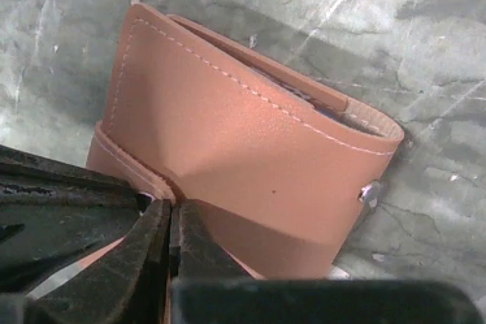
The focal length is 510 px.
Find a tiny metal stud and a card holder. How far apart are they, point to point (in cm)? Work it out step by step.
Tiny metal stud: at (368, 193), depth ≈ 12.1 cm
Card holder: at (238, 142), depth ≈ 13.1 cm
Gap in the image plane ≈ 3.2 cm
Depth gap = 13.1 - 12.1 = 1.0 cm
Total distance = √(gap in the image plane² + depth gap²) = √(3.2² + 1.0²) = 3.4 cm
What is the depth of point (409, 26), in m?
0.114
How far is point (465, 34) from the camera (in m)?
0.108
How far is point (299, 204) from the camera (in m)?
0.128
